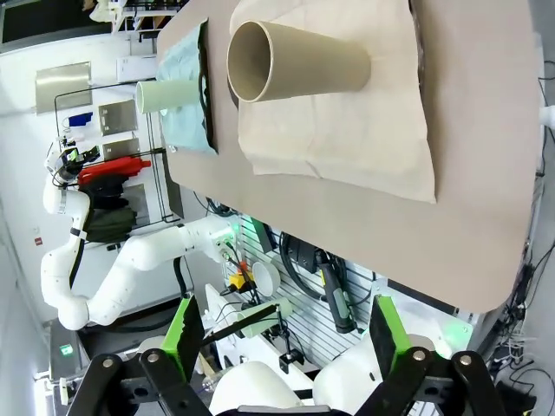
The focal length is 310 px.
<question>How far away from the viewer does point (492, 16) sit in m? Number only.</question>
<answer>0.213</answer>
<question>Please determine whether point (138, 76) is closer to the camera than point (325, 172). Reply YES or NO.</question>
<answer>NO</answer>
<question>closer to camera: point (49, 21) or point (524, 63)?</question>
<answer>point (524, 63)</answer>
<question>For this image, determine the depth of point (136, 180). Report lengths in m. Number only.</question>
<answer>4.206</answer>
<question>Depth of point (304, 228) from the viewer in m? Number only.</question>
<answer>0.567</answer>
